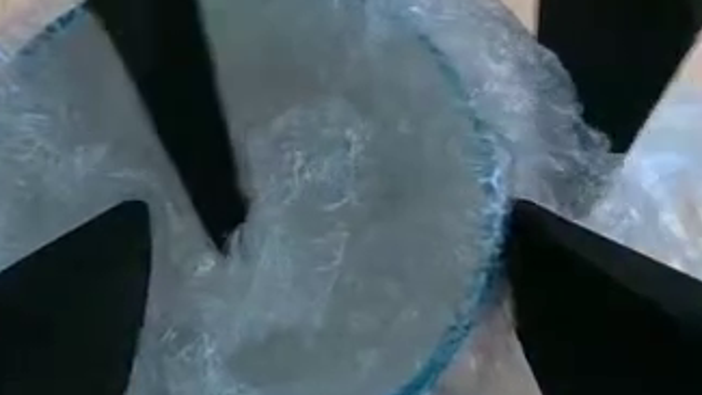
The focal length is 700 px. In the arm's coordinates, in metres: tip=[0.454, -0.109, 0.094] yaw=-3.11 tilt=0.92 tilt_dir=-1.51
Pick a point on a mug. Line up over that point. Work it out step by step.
Mug: pixel (240, 257)
Spot straight below the gripper: (321, 378)
Error right in the image ≈ -0.015 m
Error up in the image ≈ 0.002 m
Image right, in the arm's axes = (cos(yaw), sin(yaw)) = (cos(-3.11), sin(-3.11)) = (-1.000, -0.032)
Image up, in the arm's axes = (-sin(yaw), cos(yaw)) = (0.032, -1.000)
Move = error right × image right + error up × image up = -0.015 × (-1.000, -0.032) + 0.002 × (0.032, -1.000) = (0.015, -0.002) m
Target = tip + move = (0.454, -0.109) + (0.015, -0.002) = (0.469, -0.111) m
Length of the move = √(0.015² + (-0.002)²) = 0.015 m
Lined up before moving (within 0.02 m)? 0.015 < 0.02, so yes
